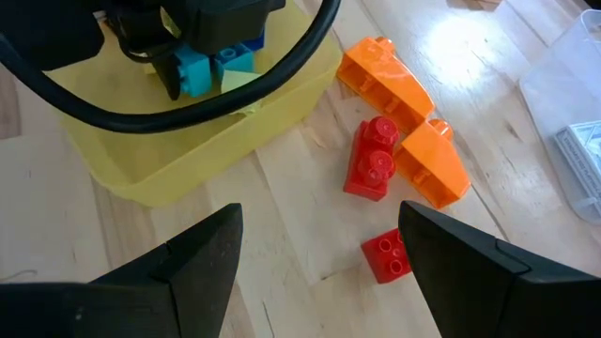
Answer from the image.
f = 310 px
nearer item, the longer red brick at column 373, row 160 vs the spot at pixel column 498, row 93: the longer red brick at column 373, row 160
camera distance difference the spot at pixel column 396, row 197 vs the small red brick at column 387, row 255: 4 centimeters
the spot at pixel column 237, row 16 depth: 16 centimeters
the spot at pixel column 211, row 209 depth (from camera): 23 centimeters
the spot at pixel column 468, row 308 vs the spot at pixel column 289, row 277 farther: the spot at pixel column 289, row 277
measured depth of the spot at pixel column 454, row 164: 25 centimeters
